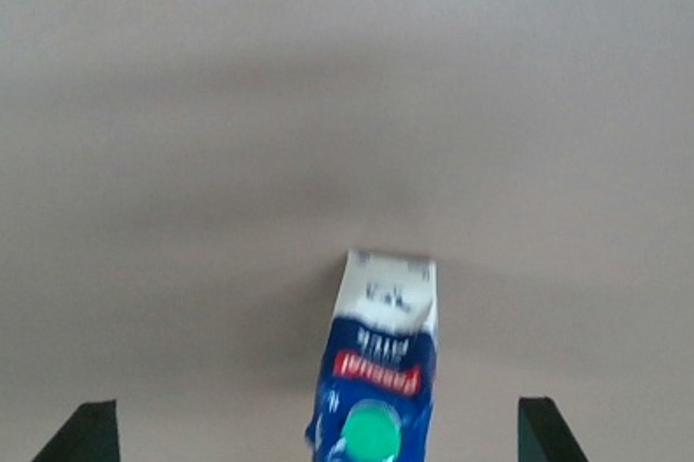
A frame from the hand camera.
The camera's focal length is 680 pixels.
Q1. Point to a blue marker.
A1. not in view

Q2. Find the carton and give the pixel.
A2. <375, 403>

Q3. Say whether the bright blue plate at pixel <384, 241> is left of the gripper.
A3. not in frame

